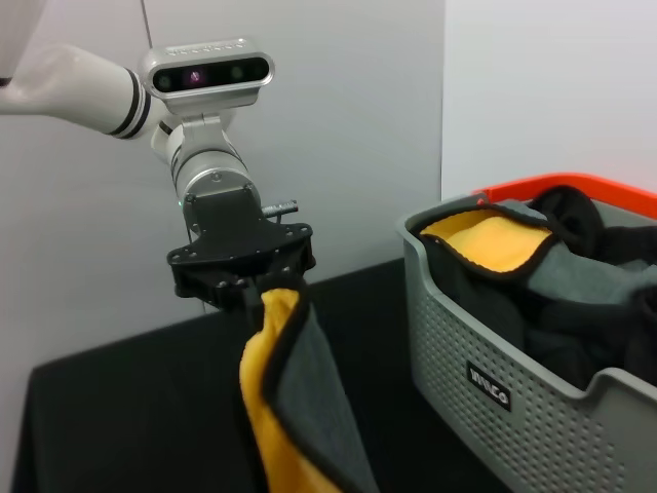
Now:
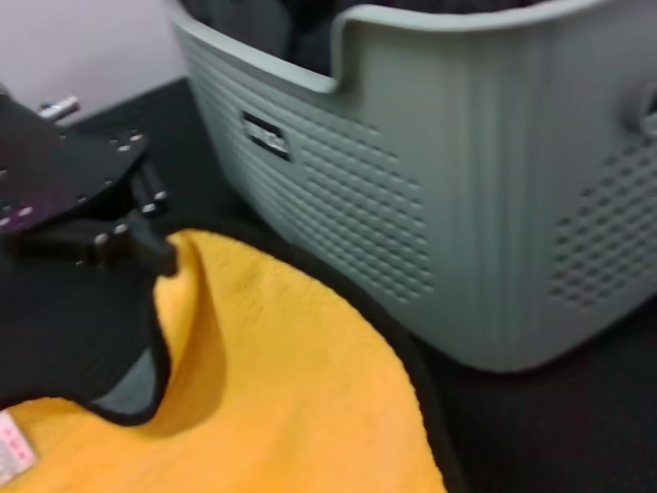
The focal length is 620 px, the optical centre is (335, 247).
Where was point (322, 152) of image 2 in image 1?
[546, 419]
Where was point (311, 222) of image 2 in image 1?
[512, 453]
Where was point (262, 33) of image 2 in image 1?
[501, 322]
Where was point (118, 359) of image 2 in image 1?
out of view
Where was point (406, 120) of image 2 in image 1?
[631, 432]
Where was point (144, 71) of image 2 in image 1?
[332, 269]
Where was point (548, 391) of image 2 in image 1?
out of view
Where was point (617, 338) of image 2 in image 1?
out of view
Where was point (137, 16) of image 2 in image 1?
[338, 231]
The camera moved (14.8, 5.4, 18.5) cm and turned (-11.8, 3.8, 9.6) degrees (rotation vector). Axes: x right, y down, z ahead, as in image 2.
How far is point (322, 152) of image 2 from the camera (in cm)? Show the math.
In image 1: (546, 419)
Lens distortion: small
Corrected for the turn = (546, 419) rotated by (11.8, -3.8, -9.6) degrees = (510, 254)
Shift in x = 510 - 322 = 188 px
Pixels from centre = 510 - 335 = 175 px
Depth = (focal length · move right - pixels from centre · move ahead) / shift = (620 · 14.8 - 175 · 18.5) / 188 = (9176 - 3237.5) / 188 = 5938.5 / 188 = 31.6 cm
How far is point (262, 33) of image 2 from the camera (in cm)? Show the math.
In image 1: (501, 322)
Lens distortion: small
Corrected for the turn = (501, 322) rotated by (11.8, -3.8, -9.6) degrees = (457, 169)
Shift in x = 457 - 262 = 195 px
Pixels from centre = 457 - 335 = 122 px
Depth = (focal length · move right - pixels from centre · move ahead) / shift = (620 · 14.8 - 122 · 18.5) / 195 = (9176 - 2257) / 195 = 6919 / 195 = 35.5 cm
